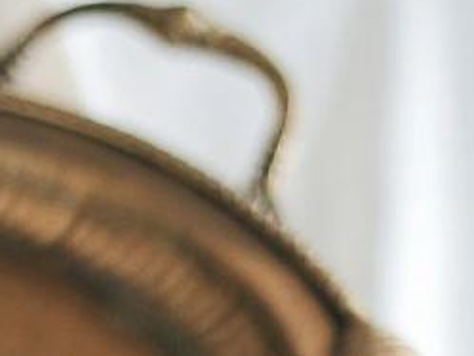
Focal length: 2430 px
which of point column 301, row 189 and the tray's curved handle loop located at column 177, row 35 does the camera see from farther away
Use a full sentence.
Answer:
In this photo, of point column 301, row 189 and the tray's curved handle loop located at column 177, row 35, the more distant one is point column 301, row 189.
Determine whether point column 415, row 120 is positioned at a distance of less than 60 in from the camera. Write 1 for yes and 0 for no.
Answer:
1
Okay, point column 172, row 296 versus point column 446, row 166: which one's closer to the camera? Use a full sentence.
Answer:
Between point column 172, row 296 and point column 446, row 166, the one that comes first in depth is point column 172, row 296.
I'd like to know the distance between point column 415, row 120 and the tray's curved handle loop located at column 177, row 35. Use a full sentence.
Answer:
From point column 415, row 120 to the tray's curved handle loop located at column 177, row 35 it is 7.9 in.
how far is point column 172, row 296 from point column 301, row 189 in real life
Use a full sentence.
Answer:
Between point column 301, row 189 and point column 172, row 296, the distance is 9.2 in.
